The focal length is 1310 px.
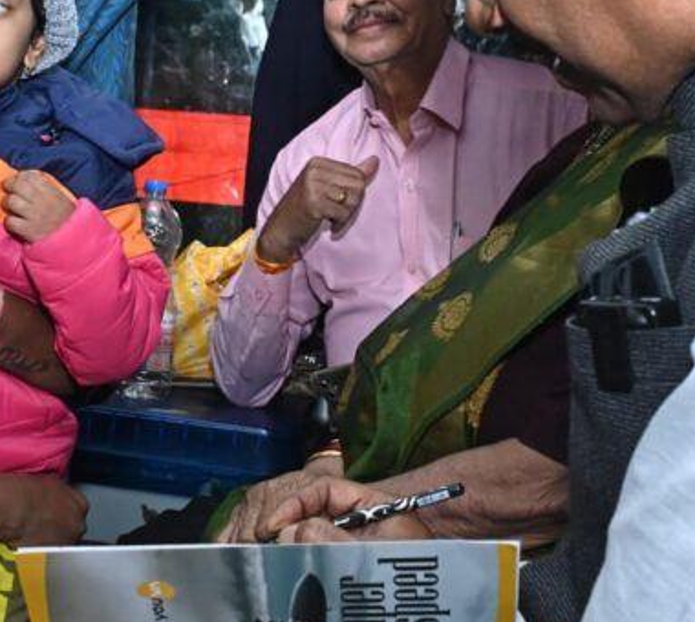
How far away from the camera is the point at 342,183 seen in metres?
2.34

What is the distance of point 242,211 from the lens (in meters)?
3.17

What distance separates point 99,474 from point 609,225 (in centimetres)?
128

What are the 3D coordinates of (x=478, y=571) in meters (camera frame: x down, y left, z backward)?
(0.22, -0.11, -1.15)

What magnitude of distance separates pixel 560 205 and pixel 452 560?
0.64 m

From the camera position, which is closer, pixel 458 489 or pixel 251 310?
pixel 458 489

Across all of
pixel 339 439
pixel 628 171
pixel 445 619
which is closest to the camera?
pixel 445 619

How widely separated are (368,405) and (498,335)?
10.5 inches

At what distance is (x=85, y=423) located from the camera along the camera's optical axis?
2.46 m

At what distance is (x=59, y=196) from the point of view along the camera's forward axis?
6.96 ft

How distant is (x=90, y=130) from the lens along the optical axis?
2.35m

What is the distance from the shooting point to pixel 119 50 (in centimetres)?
298

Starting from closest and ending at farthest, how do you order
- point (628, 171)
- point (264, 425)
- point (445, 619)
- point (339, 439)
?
point (445, 619), point (628, 171), point (339, 439), point (264, 425)

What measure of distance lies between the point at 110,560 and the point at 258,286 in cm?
128

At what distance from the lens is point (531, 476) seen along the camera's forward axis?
160cm

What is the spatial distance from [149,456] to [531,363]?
102cm

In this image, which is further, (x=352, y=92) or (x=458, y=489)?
(x=352, y=92)

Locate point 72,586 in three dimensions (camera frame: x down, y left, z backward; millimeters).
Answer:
(243, 244, -1182)

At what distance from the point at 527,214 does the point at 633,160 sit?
0.22 meters

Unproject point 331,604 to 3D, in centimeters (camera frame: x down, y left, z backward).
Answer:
(26, 1, -118)

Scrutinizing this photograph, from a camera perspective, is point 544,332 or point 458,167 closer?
point 544,332

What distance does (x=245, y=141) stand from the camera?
3.17m

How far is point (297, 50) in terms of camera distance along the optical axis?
107 inches
